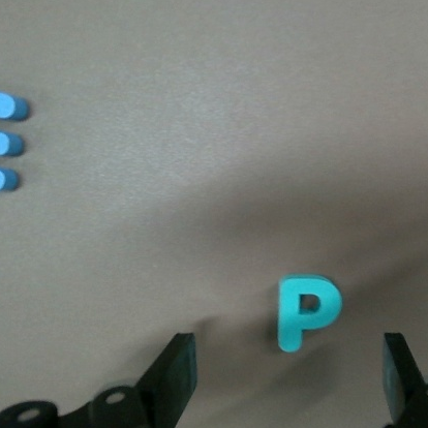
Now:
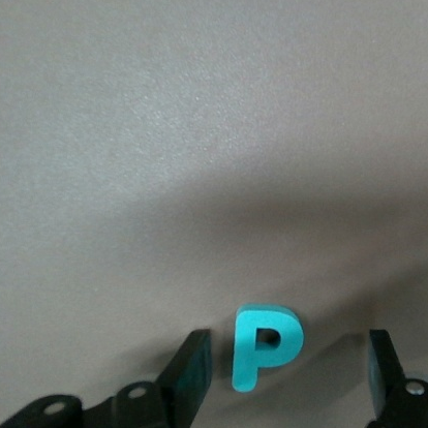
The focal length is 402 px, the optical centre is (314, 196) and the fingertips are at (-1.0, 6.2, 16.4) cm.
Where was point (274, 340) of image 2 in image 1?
[315, 305]
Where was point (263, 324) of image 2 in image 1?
[304, 290]
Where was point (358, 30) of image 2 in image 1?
[377, 24]
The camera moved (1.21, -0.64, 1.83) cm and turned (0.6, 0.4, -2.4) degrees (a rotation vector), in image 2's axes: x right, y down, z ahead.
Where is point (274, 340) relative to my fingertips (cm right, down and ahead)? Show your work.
Match in image 1: (315, 305)
Lens distortion: small
Corrected for the turn = (315, 305) rotated by (-0.6, -0.4, 2.4) degrees = (308, 309)
Disparity in x = 308 - 274 = 34 px
Pixels from centre = 308 - 314 = -6 px
Depth = (focal length * move right - pixels from centre * move ahead) / disparity = (402 * 1.21 - (-6) * 1.83) / 34 = (486.42 - (-10.98)) / 34 = 497.4 / 34 = 14.6 cm
Right of the camera = (x - centre x) * depth / focal length = (274 - 314) * 14.6 / 402 = -1.5 cm
Down from the camera = (y - centre y) * depth / focal length = (340 - 196) * 14.6 / 402 = 5.2 cm
From the fingertips = (right, down, depth) - fingertips = (-1.5, 5.2, 14.6) - (-1.0, 6.2, 16.4) = (-0.5, -1.0, -1.8) cm
If I closed now, would that point be between the fingertips? maybe
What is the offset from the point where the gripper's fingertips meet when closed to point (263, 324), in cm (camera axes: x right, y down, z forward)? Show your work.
Match in image 1: (304, 290)
Lens distortion: small
Corrected for the turn = (304, 290) rotated by (-0.6, -0.4, 2.4) degrees = (297, 294)
Disparity in x = 297 - 263 = 34 px
Pixels from centre = 297 - 314 = -17 px
Depth = (focal length * move right - pixels from centre * move ahead) / disparity = (402 * 1.21 - (-17) * 1.83) / 34 = (486.42 - (-31.11)) / 34 = 517.53 / 34 = 15.2 cm
Right of the camera = (x - centre x) * depth / focal length = (263 - 314) * 15.2 / 402 = -1.9 cm
Down from the camera = (y - centre y) * depth / focal length = (324 - 196) * 15.2 / 402 = 4.8 cm
From the fingertips = (right, down, depth) - fingertips = (-1.9, 4.8, 15.2) - (-1.0, 6.2, 16.4) = (-0.9, -1.4, -1.2) cm
If I closed now, would that point be between the fingertips? maybe
